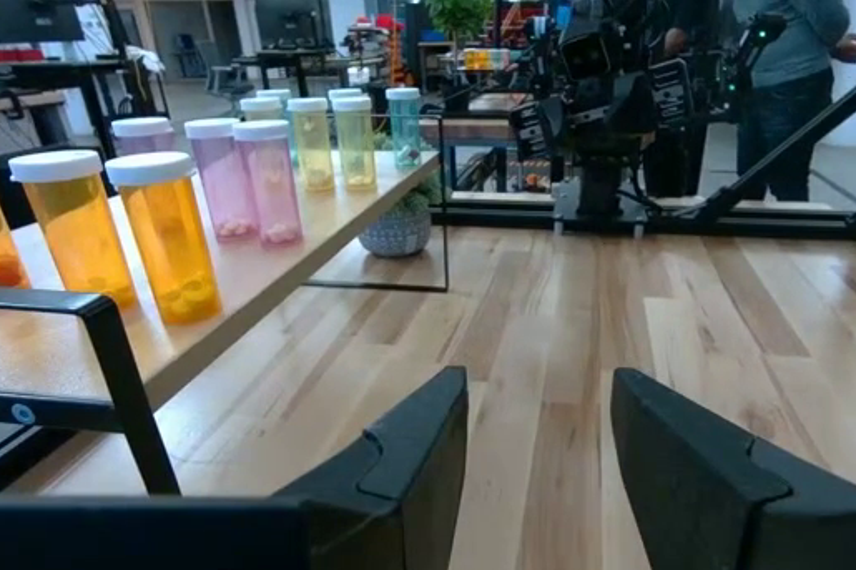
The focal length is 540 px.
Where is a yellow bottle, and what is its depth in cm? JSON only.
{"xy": [152, 176], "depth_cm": 18.1}
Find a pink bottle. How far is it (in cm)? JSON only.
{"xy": [210, 132], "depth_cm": 26.6}
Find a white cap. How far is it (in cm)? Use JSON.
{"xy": [59, 165], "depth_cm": 18.6}
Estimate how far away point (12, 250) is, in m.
0.234
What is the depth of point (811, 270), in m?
0.618
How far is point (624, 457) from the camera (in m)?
0.097
